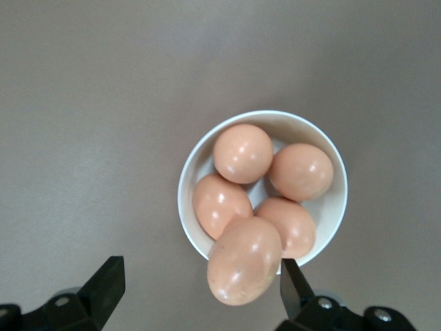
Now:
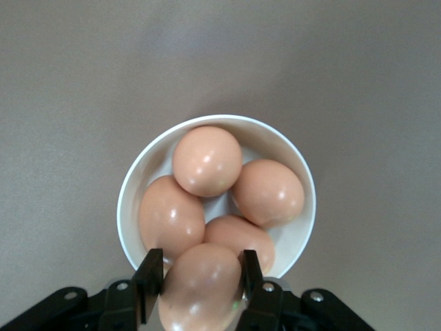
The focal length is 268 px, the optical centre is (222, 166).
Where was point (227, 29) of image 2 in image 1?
[266, 39]
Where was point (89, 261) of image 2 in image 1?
[145, 241]
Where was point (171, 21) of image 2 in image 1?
[219, 35]
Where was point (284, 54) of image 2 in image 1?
[316, 59]
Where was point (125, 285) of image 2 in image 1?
on the gripper
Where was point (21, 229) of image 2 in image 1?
[92, 212]
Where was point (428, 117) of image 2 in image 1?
out of view
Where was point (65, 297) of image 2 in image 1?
on the gripper
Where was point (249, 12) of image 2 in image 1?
[285, 23]
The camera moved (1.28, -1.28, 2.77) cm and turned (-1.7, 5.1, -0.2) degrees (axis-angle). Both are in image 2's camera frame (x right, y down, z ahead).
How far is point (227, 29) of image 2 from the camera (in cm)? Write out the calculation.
Match in image 1: (266, 39)
Lens distortion: small
Corrected for the turn = (266, 39) rotated by (1.7, -5.1, 0.2) degrees = (243, 31)
Disparity in x = 243 - 227 = 16 px
Pixels from centre = 243 - 222 = 21 px
Depth = (focal length * move right - pixels from centre * move ahead) / disparity = (268 * 1.28 - 21 * 2.77) / 16 = (343.04 - 58.17) / 16 = 284.87 / 16 = 17.8 cm
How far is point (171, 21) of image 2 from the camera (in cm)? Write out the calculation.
Match in image 1: (219, 35)
Lens distortion: small
Corrected for the turn = (219, 35) rotated by (1.7, -5.1, 0.2) degrees = (195, 24)
Disparity in x = 195 - 171 = 24 px
Pixels from centre = 195 - 222 = -27 px
Depth = (focal length * move right - pixels from centre * move ahead) / disparity = (268 * 1.28 - (-27) * 2.77) / 24 = (343.04 - (-74.79)) / 24 = 417.83 / 24 = 17.4 cm
